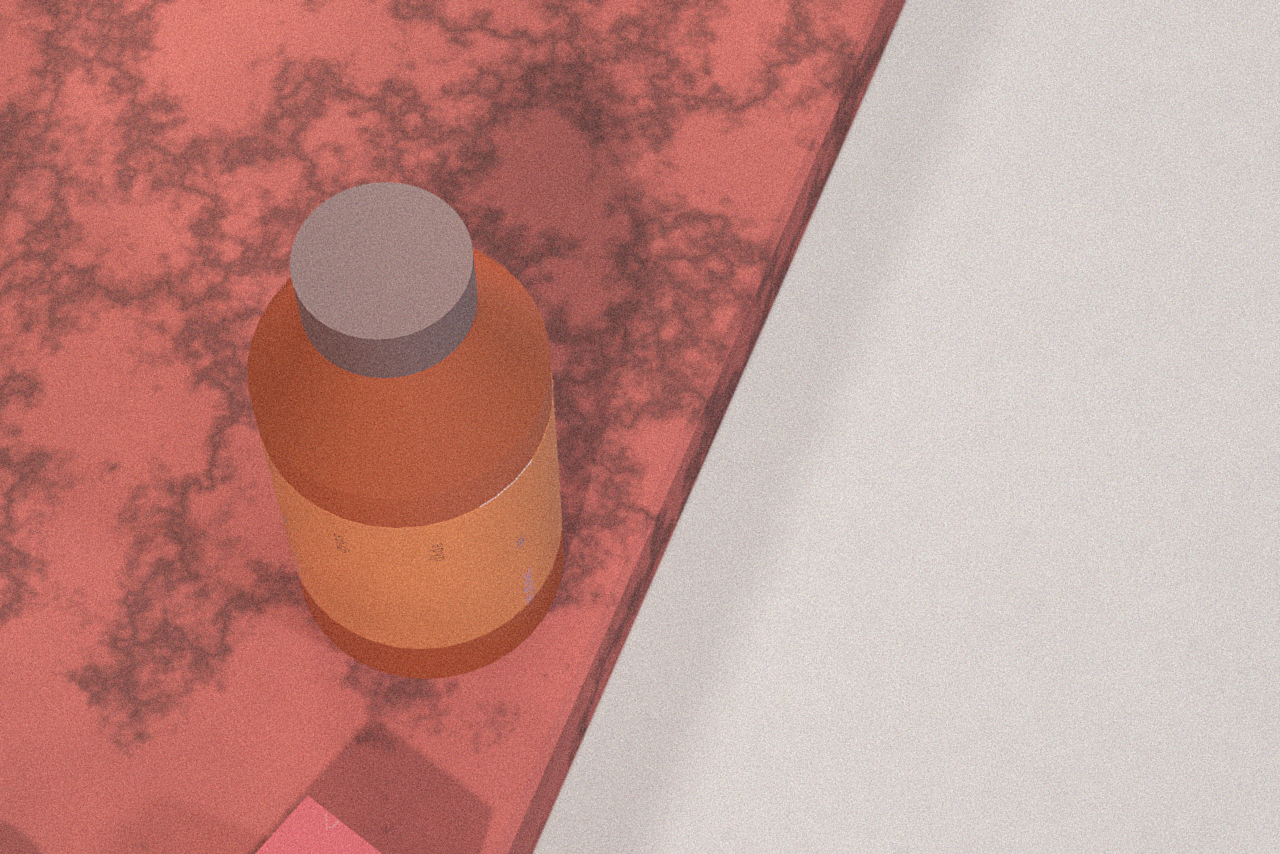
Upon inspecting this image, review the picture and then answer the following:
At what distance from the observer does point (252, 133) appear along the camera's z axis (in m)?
0.611

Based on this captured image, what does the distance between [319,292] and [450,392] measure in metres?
0.029

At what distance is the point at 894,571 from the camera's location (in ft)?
4.822

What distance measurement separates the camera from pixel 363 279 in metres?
0.461

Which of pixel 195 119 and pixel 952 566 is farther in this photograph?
pixel 952 566

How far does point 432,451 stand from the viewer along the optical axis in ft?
1.567

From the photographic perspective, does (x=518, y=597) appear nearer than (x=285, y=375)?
No

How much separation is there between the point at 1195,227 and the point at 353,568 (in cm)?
112.3

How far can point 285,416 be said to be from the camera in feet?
1.582

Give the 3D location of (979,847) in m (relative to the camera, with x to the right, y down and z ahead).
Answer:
(0.168, 0.208, 1.399)

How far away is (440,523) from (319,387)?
3.5cm

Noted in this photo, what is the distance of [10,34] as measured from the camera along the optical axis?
2.045 feet

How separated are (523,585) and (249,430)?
7.8 centimetres

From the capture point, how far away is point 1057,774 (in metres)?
1.417

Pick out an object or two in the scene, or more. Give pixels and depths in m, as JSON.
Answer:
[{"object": "bottle", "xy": [410, 435], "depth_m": 0.475}]

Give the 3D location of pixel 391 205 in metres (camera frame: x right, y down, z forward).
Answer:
(-0.041, -0.037, 0.468)

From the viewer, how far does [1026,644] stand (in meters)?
1.450

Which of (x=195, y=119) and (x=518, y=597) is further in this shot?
(x=195, y=119)
